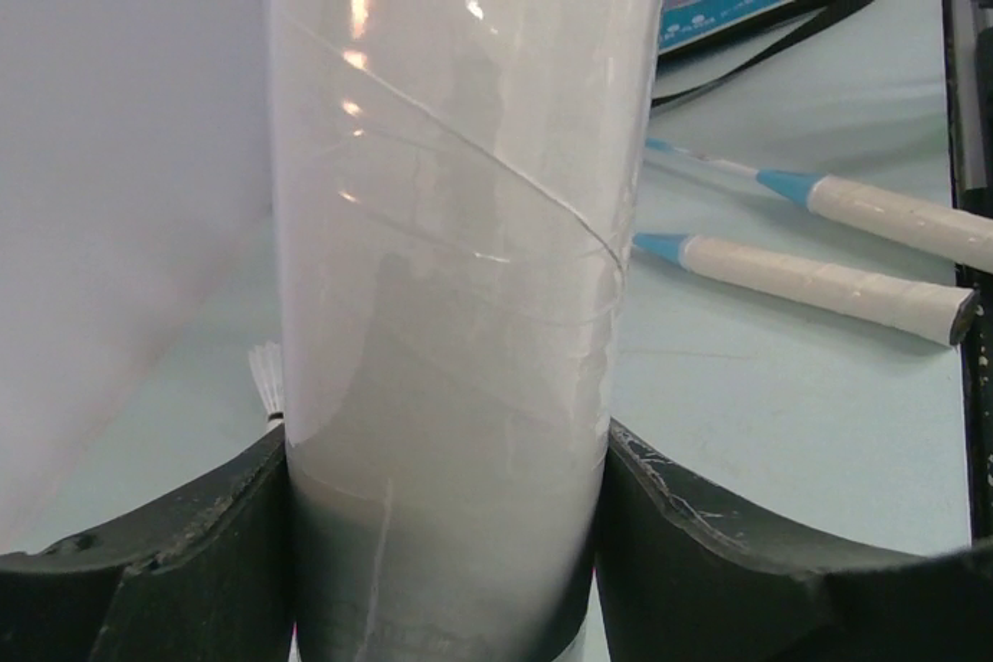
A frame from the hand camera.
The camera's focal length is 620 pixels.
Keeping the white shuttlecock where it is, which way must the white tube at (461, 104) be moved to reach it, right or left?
left
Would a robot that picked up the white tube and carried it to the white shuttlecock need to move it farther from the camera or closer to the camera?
farther
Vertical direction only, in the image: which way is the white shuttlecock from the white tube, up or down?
down
